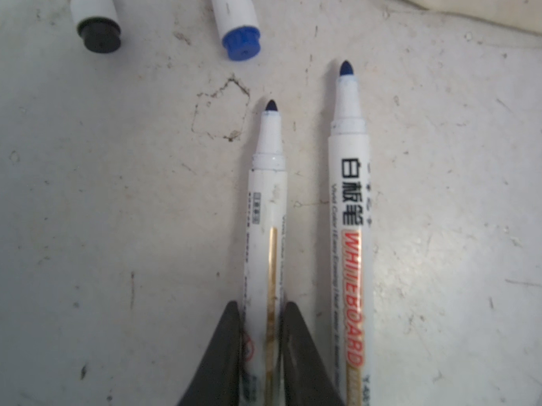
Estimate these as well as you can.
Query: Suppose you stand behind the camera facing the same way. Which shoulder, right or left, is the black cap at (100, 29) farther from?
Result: right
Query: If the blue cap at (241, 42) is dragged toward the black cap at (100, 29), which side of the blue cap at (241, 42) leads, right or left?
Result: left
